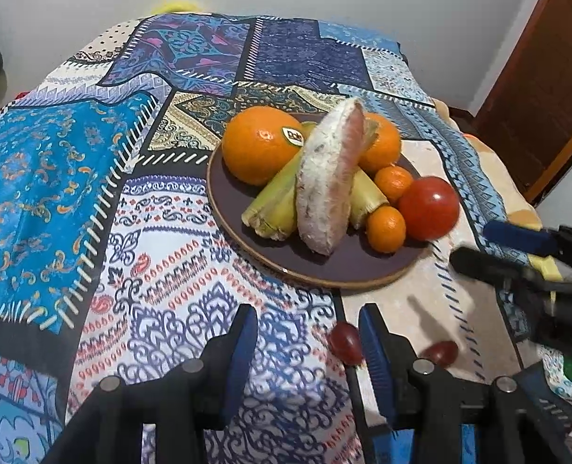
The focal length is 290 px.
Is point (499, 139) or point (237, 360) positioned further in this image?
point (499, 139)

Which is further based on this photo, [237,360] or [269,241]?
[269,241]

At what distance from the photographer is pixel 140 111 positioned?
0.809ft

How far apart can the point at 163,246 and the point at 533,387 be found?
326mm

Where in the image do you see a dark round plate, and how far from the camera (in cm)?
(347, 264), 19.4 cm

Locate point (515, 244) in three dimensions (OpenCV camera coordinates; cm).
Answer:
(16.0, 0.8, 15.4)

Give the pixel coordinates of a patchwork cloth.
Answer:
[74,198]

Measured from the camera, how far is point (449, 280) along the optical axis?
0.694 feet

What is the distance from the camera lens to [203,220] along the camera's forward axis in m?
0.200

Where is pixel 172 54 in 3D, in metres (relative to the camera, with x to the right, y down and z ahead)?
(-0.167, -0.253, 0.332)

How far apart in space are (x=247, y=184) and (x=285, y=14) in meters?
1.242

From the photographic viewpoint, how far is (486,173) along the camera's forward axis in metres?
0.325

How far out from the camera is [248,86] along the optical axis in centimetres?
35.0

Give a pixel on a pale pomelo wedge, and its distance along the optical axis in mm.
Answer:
(327, 180), 154 mm

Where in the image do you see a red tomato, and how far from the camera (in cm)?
[429, 208], 18.6 cm

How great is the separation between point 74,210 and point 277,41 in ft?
1.472

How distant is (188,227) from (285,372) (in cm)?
11.5

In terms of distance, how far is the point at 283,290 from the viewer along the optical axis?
18.1cm

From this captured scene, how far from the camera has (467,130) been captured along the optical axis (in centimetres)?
172.8

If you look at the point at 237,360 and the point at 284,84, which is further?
the point at 284,84

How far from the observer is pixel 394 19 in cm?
112.3
